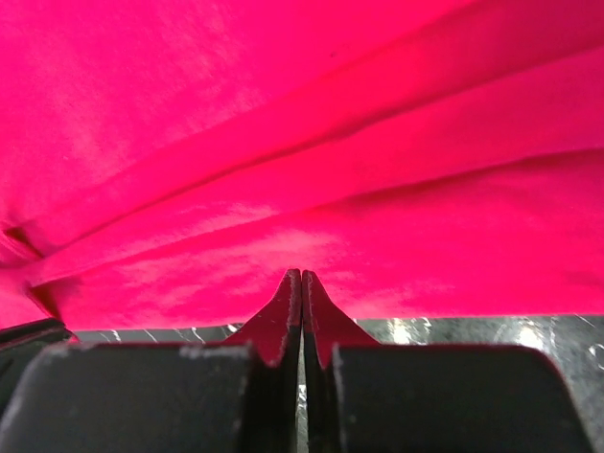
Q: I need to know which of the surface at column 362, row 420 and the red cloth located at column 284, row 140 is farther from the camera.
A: The red cloth located at column 284, row 140.
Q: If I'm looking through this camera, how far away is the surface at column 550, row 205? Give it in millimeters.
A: 128 millimeters.
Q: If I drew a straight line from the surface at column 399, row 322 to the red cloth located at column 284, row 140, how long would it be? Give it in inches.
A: 4.1 inches.
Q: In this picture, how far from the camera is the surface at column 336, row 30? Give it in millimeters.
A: 128 millimeters.
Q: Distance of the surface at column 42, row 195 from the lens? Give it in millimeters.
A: 257 millimeters.
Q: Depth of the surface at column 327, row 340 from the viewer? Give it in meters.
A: 0.080 meters.
